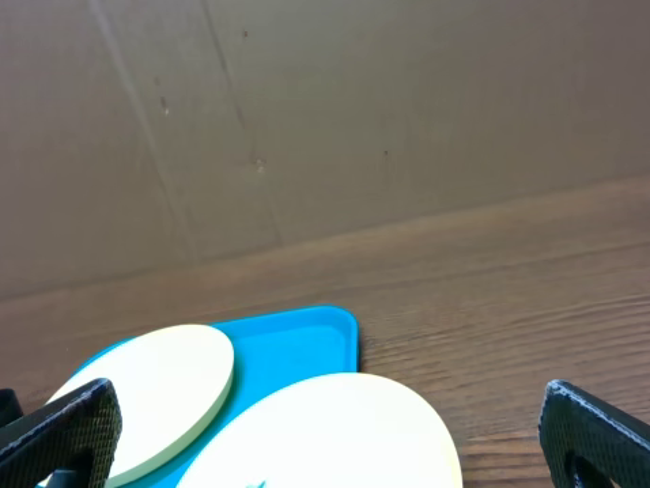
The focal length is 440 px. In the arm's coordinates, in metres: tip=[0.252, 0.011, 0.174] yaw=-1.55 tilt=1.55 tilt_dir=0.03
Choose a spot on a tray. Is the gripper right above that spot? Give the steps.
Tray: at (297, 344)
Going straight down, the gripper lands: below the image
Error right in the image ≈ -0.080 m
Error up in the image ≈ 0.264 m
Image right, in the arm's axes = (cos(yaw), sin(yaw)) = (cos(-1.55), sin(-1.55)) = (0.021, -1.000)
Image up, in the arm's axes = (-sin(yaw), cos(yaw)) = (1.000, 0.021)
Move = error right · image right + error up · image up = -0.080 · (0.021, -1.000) + 0.264 · (1.000, 0.021) = (0.262, 0.086) m
Target = tip + move = (0.252, 0.011) + (0.262, 0.086) = (0.514, 0.097) m
Distance to move = √(0.262² + 0.086²) = 0.276 m
Lined up (within 0.02 m)? 0.276 ≥ 0.02, so no
